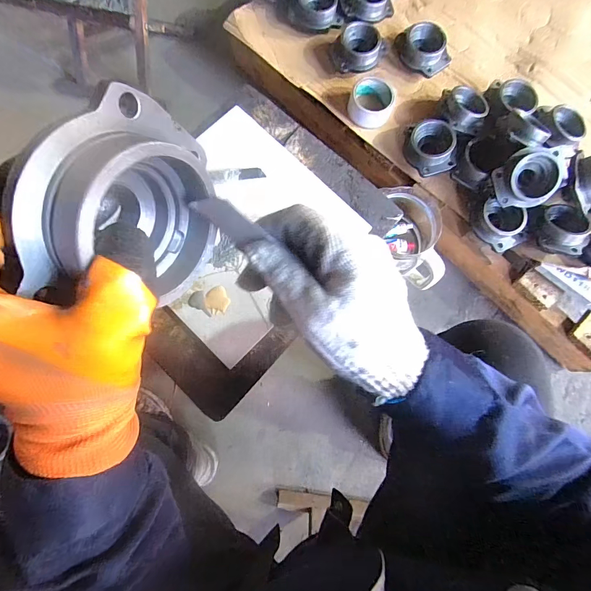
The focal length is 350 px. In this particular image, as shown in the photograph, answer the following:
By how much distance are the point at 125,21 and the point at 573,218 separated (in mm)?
971

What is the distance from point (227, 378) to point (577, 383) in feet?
2.845

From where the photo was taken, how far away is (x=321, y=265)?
0.198m

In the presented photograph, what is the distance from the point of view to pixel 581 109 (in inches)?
33.38

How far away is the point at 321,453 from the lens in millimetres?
763

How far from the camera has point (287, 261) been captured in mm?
204

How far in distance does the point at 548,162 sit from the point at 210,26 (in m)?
0.913

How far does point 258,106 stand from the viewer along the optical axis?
1.982 feet

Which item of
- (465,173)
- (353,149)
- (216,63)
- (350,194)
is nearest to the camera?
(350,194)

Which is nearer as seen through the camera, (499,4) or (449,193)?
(449,193)

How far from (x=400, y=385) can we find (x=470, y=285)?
768mm

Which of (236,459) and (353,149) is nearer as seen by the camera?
(236,459)

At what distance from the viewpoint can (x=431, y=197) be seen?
77.8 cm

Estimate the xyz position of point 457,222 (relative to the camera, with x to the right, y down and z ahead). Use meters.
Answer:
(0.358, -0.162, 0.783)

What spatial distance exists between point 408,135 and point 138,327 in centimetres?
78.8

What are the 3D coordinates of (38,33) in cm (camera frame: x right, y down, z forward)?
(-67.9, -69.1, 93.4)

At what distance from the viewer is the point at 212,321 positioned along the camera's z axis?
1.708 ft

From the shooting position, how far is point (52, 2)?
691 mm

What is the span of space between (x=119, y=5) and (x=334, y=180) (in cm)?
55.0

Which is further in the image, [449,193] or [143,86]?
[143,86]

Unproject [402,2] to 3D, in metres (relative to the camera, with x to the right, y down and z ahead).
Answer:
(0.267, -0.728, 0.880)

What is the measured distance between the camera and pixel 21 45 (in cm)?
95.1

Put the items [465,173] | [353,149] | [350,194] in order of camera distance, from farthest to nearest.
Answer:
[353,149] → [465,173] → [350,194]
